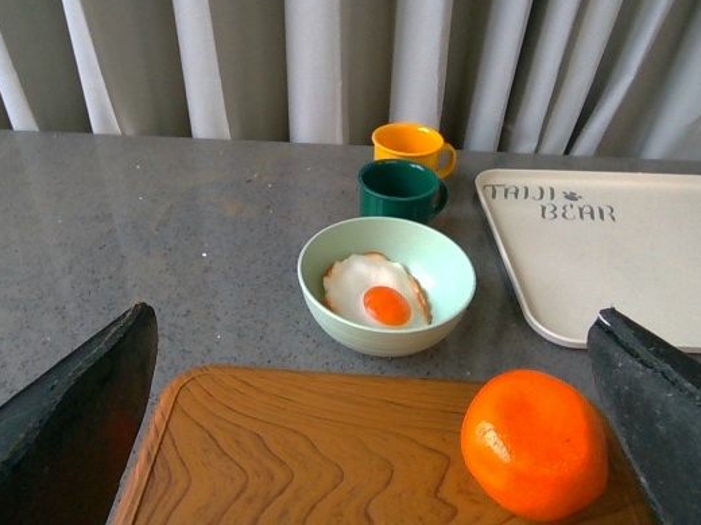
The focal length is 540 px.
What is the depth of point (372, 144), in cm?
72.7
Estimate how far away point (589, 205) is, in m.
0.578
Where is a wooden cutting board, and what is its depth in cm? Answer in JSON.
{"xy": [247, 444], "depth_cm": 31.8}
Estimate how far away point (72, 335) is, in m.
0.407
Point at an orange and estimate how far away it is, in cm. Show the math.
Position in the image: (534, 447)
Endpoints: (484, 488), (588, 401)
Size in the image = sqrt((588 - 484)^2 + (488 - 401)^2) = 136 px
Actual size ≈ 7.0 cm
Distance = focal length * actual size / size in the image = 540 * 7.0 / 136 = 27.8 cm
